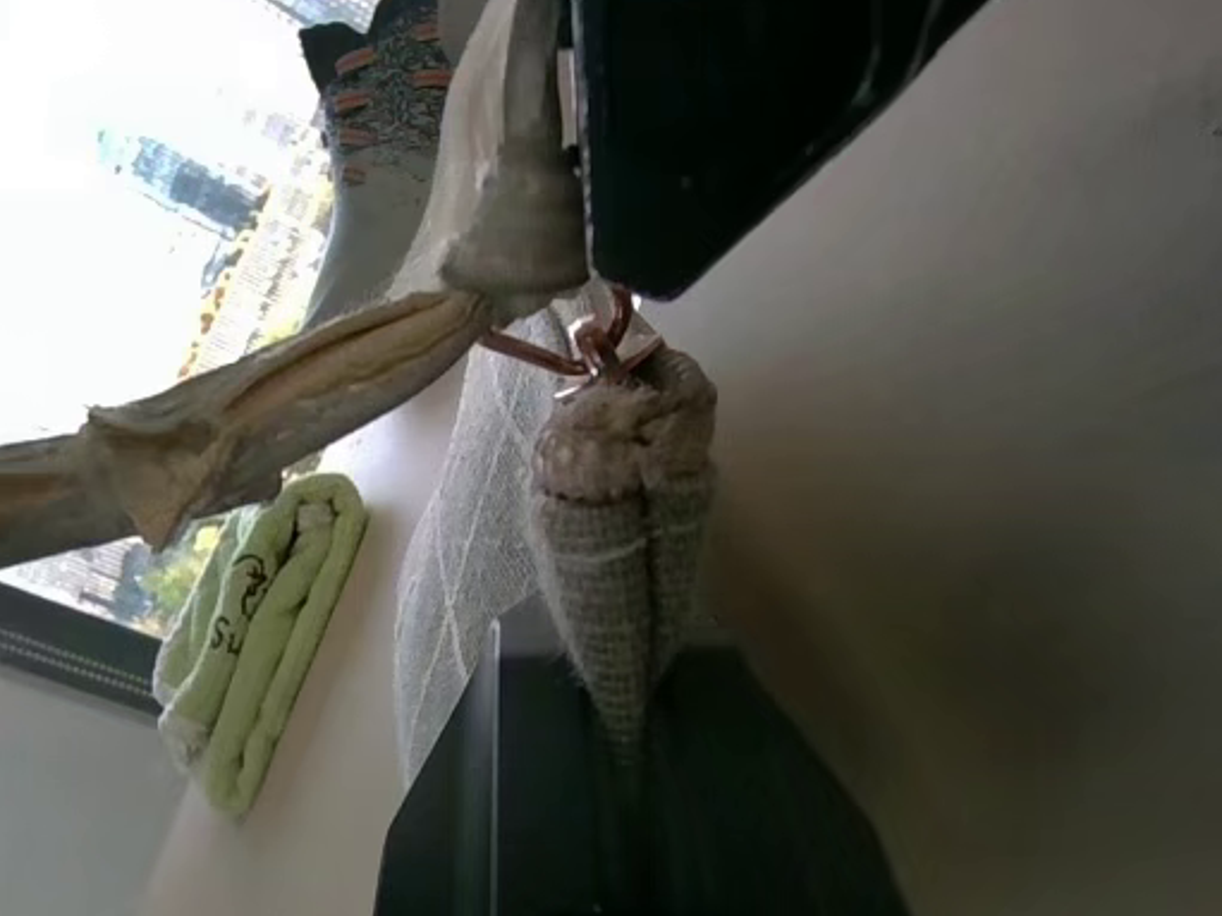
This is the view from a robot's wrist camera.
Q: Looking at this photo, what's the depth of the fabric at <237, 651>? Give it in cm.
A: About 39.9 cm from the camera.
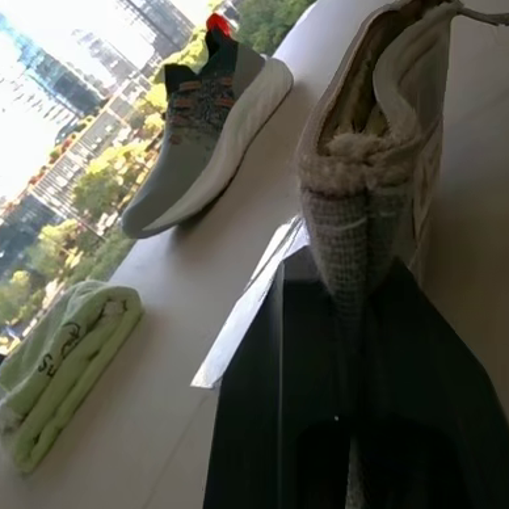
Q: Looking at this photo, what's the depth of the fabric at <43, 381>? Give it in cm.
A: About 38.3 cm from the camera.
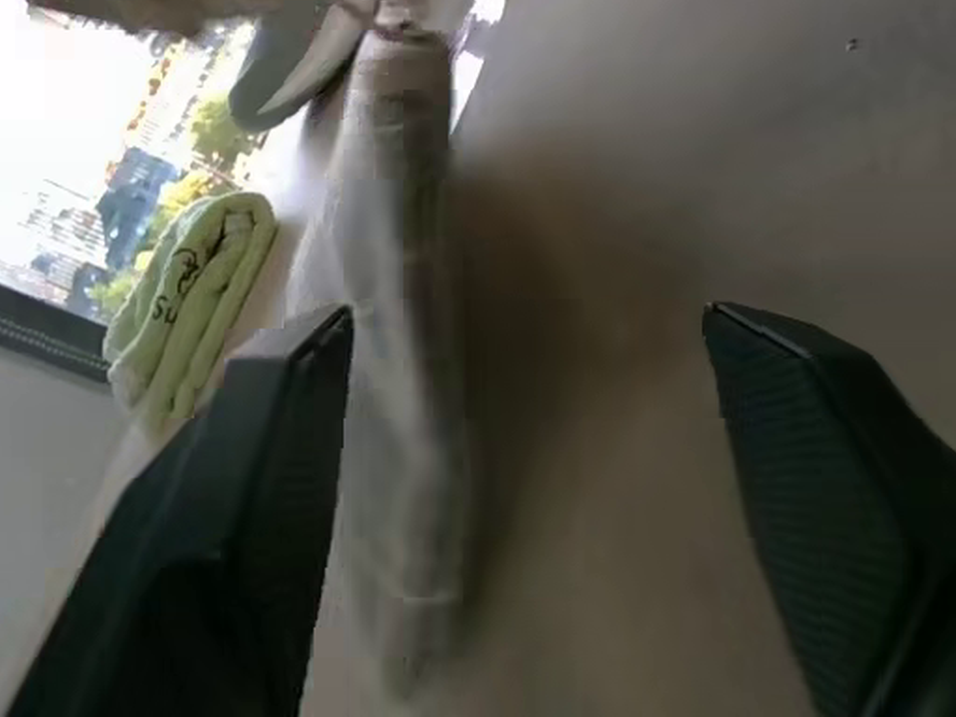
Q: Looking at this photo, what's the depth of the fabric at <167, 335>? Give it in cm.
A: About 40.0 cm from the camera.
